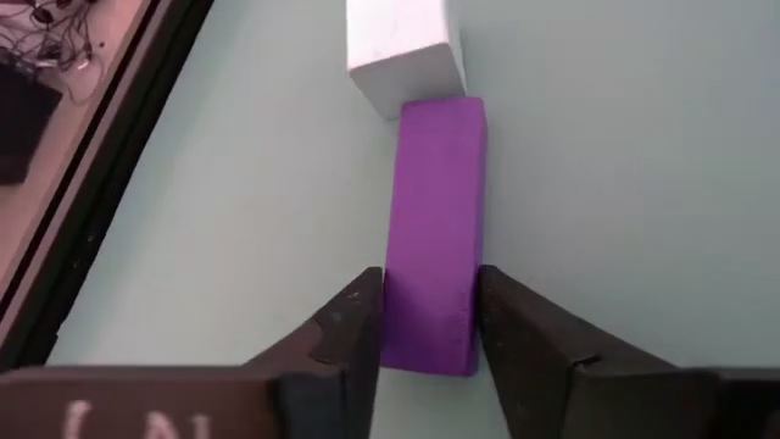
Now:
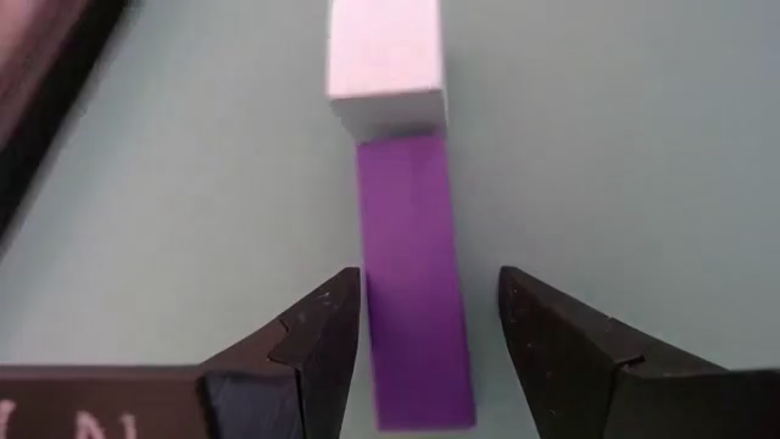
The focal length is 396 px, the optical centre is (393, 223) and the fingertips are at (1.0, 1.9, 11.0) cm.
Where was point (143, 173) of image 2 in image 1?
[203, 170]
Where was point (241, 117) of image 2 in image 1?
[285, 112]
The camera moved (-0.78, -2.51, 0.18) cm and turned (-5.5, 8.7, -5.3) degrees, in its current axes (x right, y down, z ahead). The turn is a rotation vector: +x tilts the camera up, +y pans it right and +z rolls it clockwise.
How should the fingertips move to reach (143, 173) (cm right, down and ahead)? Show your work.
In image 1: (203, 170)
Lens distortion: small
With the camera's turn undone = (203, 170) rotated by (5.5, -8.7, 5.3) degrees = (126, 101)
Shift in y = 101 − 173 = -72 px
Pixels from centre = 101 − 223 = -122 px
Depth = (focal length × move down − pixels from centre × move ahead) ÷ shift = (396 × (-2.51) − (-122) × 0.18) ÷ (-72) = (-993.96 − (-21.96)) ÷ (-72) = -972 ÷ (-72) = 13.5 cm
Right of the camera = (x − centre x) × depth ÷ focal length = (143 − 393) × 13.5 ÷ 396 = -8.5 cm
Down from the camera = (y − centre y) × depth ÷ focal length = (173 − 223) × 13.5 ÷ 396 = -1.7 cm
Offset = (right, down, depth) − fingertips = (-8.5, -1.7, 13.5) − (1.0, 1.9, 11.0) = (-9.5, -3.6, 2.5) cm
Would the fingertips close on that exact spot? no
